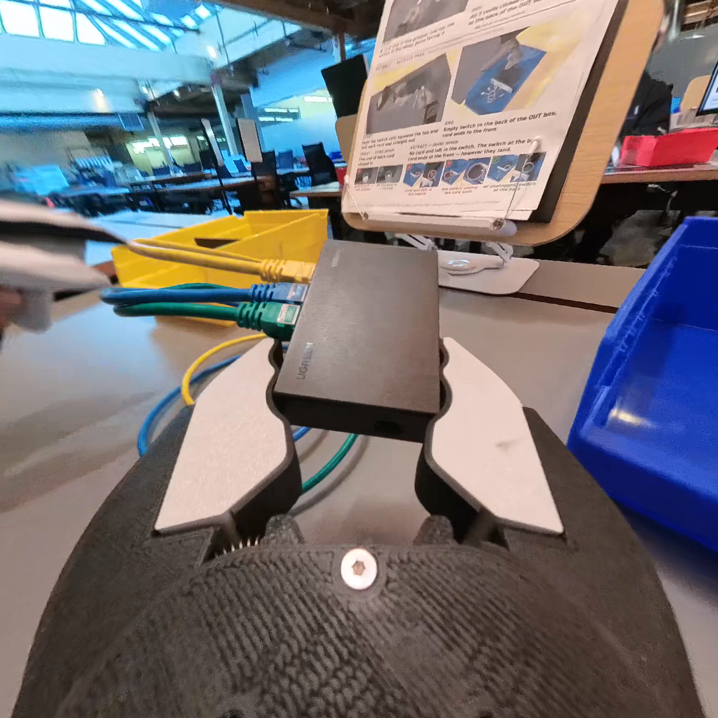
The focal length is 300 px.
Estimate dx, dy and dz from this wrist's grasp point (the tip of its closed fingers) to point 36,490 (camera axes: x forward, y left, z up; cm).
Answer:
(8.1, 24.2, -10.7)

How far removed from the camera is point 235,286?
0.41 meters

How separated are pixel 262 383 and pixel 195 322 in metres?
0.42

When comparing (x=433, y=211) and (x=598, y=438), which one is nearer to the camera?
(x=598, y=438)

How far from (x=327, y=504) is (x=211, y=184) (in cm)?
373.5

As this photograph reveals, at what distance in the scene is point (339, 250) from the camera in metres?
0.14

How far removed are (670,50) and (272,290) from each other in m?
7.17

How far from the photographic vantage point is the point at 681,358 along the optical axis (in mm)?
273

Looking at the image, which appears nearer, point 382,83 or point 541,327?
point 541,327

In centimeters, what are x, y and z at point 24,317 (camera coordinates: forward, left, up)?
(21.4, 23.8, 3.0)

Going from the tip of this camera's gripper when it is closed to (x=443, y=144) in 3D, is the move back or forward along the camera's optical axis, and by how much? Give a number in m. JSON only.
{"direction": "forward", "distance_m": 0.237}

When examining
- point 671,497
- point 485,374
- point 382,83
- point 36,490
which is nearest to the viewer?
point 485,374

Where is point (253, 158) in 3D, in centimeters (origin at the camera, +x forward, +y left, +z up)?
(283.0, 98.9, 188.5)

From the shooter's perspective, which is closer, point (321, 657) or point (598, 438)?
point (321, 657)

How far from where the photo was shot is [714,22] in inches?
159.28

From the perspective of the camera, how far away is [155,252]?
0.542 ft

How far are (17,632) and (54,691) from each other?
0.651 ft

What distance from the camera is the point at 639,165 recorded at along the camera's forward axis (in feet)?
4.12

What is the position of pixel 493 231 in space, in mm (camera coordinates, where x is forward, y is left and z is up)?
(343, -152, 145)

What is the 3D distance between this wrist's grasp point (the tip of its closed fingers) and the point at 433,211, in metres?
0.32

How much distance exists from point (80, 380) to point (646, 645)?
18.55 inches

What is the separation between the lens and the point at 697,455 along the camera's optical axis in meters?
0.19

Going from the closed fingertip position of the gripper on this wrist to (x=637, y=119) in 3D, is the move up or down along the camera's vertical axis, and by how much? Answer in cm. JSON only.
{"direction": "up", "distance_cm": 117.4}

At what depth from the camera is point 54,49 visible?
4.58 meters

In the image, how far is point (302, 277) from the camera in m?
0.14

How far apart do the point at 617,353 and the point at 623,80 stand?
30.1 centimetres

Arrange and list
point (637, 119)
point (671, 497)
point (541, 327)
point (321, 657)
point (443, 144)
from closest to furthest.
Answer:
point (321, 657) → point (671, 497) → point (541, 327) → point (443, 144) → point (637, 119)
